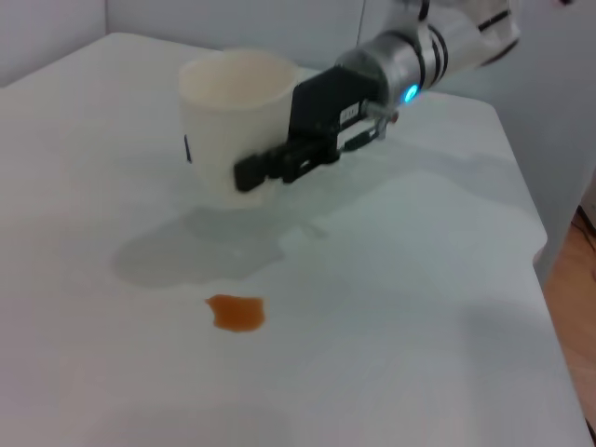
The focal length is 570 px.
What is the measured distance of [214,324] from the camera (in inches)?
14.41

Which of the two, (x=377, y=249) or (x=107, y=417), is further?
(x=377, y=249)

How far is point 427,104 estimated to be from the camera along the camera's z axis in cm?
81.1

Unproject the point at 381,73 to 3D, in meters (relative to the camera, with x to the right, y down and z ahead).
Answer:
(0.065, -0.112, 0.415)

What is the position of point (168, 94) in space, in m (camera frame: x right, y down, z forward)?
(-0.151, -0.161, 0.697)

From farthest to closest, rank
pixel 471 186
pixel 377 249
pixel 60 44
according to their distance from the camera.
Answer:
1. pixel 60 44
2. pixel 471 186
3. pixel 377 249

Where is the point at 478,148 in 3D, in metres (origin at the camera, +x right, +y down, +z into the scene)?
(0.226, -0.094, 0.693)

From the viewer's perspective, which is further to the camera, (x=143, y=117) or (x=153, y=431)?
(x=143, y=117)

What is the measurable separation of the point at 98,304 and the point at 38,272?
0.053 m

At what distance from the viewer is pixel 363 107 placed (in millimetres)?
412

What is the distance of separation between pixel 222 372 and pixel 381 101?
0.226 metres

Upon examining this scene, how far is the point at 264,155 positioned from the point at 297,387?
0.460ft

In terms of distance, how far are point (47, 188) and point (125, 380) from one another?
224 mm

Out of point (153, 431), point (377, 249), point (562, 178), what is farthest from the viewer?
point (562, 178)

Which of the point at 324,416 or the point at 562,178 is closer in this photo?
the point at 324,416

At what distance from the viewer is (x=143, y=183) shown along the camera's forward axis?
0.505 m

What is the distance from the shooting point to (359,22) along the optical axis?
82.7 cm

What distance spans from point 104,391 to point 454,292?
260 mm

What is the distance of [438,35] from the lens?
17.51 inches

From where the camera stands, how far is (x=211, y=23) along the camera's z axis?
0.861 metres

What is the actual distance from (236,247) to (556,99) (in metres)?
0.622

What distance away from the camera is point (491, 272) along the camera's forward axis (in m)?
0.464

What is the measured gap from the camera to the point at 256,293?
398mm
